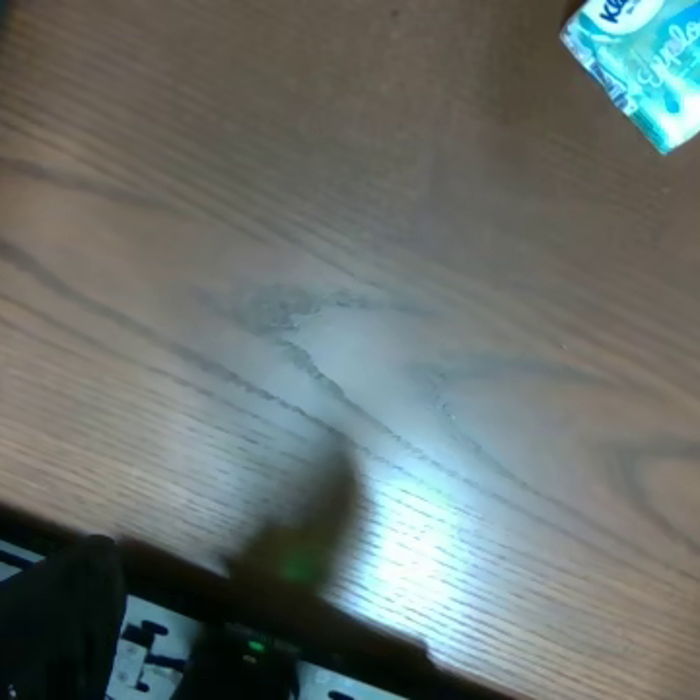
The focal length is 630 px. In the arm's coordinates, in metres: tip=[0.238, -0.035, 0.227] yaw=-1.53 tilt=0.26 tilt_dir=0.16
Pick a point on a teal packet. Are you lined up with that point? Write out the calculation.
Teal packet: at (669, 55)
Going straight down, the gripper lands at: (432, 324)
Gap right in the image: about 0.100 m
Gap up in the image: about 0.124 m
Image right, in the arm's axes = (cos(yaw), sin(yaw)) = (cos(-1.53), sin(-1.53)) = (0.041, -0.999)
Image up, in the arm's axes = (-sin(yaw), cos(yaw)) = (0.999, 0.041)
Move = gap right * image right + gap up * image up = 0.100 * (0.041, -0.999) + 0.124 * (0.999, 0.041) = (0.128, -0.095) m
New position = tip + move = (0.238, -0.035) + (0.128, -0.095) = (0.366, -0.130) m
Length of the move = sqrt(0.128^2 + (-0.095)^2) = 0.159 m
Lined up (within 0.02 m)? 0.159 >= 0.02, so no
